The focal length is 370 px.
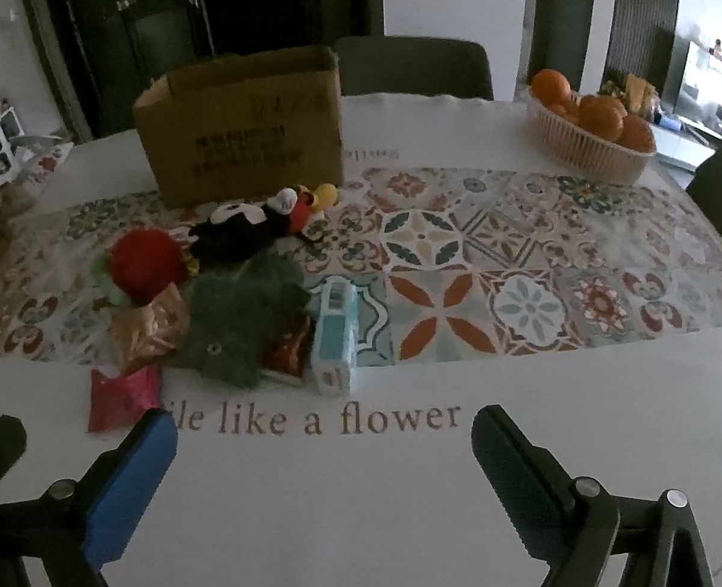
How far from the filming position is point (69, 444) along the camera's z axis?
0.229 m

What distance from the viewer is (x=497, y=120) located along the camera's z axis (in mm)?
611

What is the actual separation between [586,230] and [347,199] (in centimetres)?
30.9

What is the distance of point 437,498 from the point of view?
0.224 meters

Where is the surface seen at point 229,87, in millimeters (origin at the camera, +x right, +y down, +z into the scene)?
(-130, -215, 322)

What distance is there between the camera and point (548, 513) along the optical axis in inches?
2.54

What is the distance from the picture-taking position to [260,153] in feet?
1.281

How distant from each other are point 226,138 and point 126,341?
0.797ft

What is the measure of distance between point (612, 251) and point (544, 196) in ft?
0.396

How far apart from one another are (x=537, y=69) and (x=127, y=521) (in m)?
3.913

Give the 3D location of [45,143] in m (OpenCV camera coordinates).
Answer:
(-1.527, -0.773, 1.212)

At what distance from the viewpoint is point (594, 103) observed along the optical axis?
0.433 metres

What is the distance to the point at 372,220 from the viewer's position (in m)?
0.407

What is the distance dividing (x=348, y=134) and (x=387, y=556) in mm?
553

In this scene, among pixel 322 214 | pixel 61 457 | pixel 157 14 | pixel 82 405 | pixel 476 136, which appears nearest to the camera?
pixel 61 457

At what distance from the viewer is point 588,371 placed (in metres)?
0.284

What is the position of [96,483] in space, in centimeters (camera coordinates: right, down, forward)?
(-6.0, 4.4, 6.0)

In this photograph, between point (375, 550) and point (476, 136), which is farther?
point (476, 136)

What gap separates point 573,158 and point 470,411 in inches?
18.04

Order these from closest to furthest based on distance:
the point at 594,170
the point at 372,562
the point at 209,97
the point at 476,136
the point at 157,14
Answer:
the point at 372,562, the point at 209,97, the point at 594,170, the point at 476,136, the point at 157,14

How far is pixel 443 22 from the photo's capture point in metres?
1.176

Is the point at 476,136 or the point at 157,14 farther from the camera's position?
the point at 157,14

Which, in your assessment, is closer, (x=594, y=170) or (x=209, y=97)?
(x=209, y=97)
